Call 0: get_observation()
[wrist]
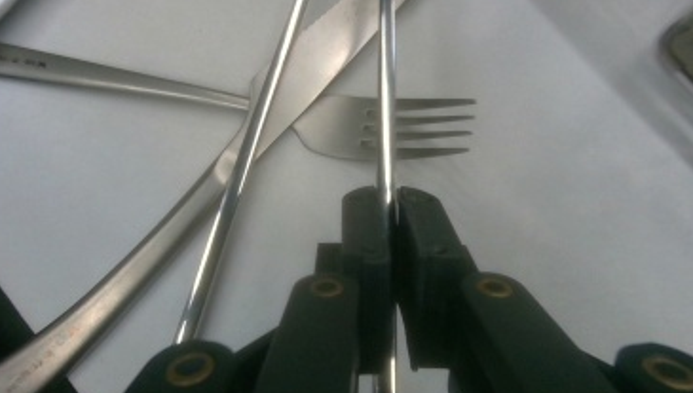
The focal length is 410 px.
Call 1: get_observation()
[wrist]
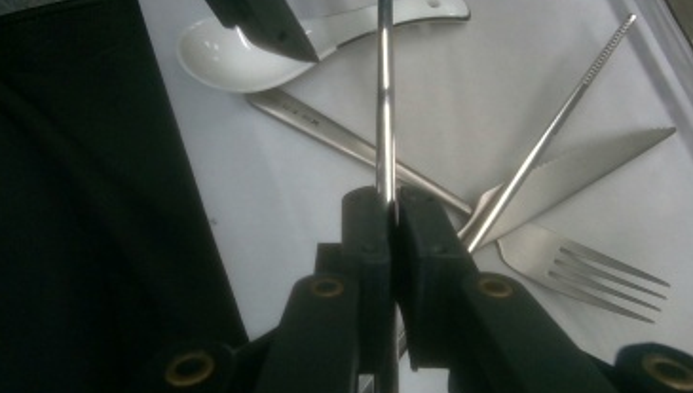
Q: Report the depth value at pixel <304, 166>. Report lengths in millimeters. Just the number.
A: 186
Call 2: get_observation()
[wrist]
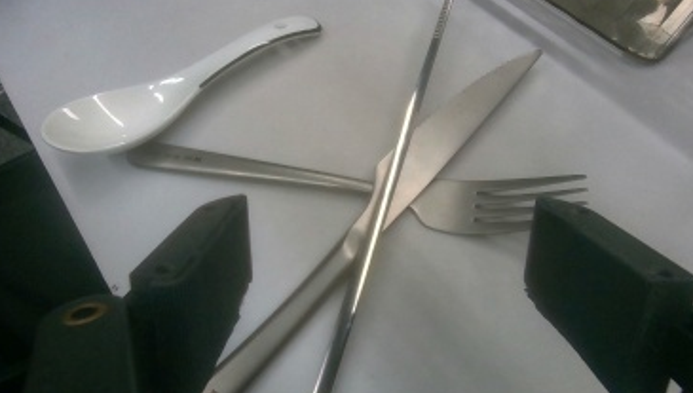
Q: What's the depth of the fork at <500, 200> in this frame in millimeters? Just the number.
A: 165
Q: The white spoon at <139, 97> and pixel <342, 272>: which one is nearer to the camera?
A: pixel <342, 272>
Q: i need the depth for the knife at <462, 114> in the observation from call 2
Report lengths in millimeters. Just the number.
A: 182
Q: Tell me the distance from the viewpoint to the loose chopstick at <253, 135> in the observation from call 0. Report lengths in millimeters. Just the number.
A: 151
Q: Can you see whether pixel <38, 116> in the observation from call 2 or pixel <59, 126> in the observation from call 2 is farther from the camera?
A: pixel <38, 116> in the observation from call 2
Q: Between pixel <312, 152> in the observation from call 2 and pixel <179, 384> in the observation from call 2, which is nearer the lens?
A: pixel <179, 384> in the observation from call 2
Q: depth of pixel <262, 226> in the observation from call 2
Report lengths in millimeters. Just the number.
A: 173
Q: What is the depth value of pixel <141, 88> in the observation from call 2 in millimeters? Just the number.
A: 195
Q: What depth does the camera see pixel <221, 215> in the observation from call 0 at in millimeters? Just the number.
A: 147
